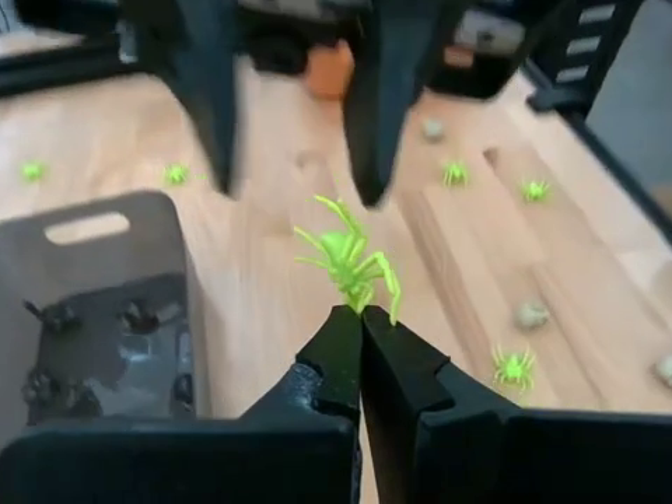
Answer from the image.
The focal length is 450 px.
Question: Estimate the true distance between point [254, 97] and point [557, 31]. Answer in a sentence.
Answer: I get 43.0 centimetres.

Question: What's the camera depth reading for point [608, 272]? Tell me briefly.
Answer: Roughly 34.3 centimetres from the viewpoint.

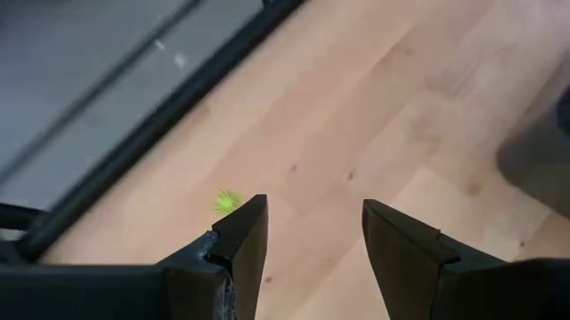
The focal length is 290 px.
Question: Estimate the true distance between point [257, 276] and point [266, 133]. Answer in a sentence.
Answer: I get 20.9 centimetres.

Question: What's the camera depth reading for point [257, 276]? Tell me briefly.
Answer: Roughly 8.5 centimetres from the viewpoint.

